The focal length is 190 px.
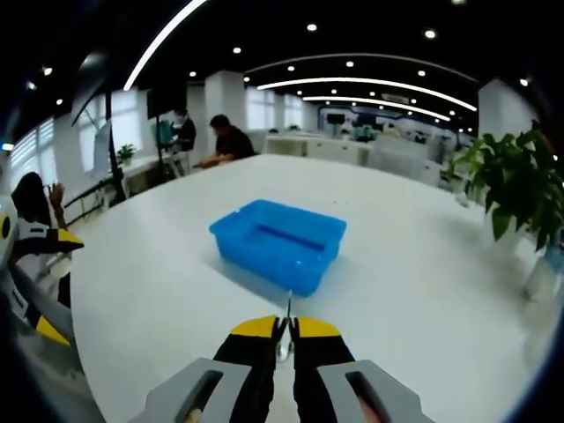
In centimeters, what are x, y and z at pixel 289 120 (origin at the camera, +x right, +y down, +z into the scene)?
(15.0, -327.0, 520.9)

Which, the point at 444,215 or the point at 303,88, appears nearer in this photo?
the point at 444,215

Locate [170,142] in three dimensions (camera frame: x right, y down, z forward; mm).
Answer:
(-1076, -772, 1391)

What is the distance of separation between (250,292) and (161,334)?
0.130 m

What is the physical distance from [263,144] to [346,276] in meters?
2.560

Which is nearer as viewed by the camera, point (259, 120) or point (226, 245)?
point (226, 245)

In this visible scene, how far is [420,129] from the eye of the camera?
352.0cm

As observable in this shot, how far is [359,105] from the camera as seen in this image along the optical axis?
4204mm

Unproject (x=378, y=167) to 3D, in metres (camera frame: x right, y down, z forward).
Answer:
(0.753, -0.452, 1.312)

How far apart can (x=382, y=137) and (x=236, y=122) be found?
3.445 metres

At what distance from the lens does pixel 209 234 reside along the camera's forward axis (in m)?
0.341

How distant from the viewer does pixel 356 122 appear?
447.0 cm

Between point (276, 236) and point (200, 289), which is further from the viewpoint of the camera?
point (276, 236)

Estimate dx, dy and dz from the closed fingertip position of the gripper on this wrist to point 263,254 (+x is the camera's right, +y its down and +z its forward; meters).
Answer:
(-0.029, -0.025, 0.099)

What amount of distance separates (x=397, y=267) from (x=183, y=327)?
316mm

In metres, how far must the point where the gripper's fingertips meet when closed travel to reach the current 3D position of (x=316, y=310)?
0.092

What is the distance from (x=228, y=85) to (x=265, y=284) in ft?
14.334

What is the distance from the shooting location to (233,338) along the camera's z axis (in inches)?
2.87

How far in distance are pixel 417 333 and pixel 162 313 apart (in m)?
0.317

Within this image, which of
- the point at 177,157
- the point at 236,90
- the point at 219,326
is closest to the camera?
the point at 219,326

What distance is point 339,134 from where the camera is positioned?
183.74 inches

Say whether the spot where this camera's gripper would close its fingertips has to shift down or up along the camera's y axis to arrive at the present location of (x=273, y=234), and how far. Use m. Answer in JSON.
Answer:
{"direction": "up", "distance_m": 0.042}

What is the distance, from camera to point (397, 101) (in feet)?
11.763

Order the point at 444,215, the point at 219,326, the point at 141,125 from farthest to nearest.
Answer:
1. the point at 141,125
2. the point at 444,215
3. the point at 219,326

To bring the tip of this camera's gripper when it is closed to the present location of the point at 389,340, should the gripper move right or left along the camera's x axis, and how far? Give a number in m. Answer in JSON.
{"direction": "right", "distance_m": 0.113}

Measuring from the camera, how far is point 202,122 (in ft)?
12.291

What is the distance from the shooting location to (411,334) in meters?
0.153
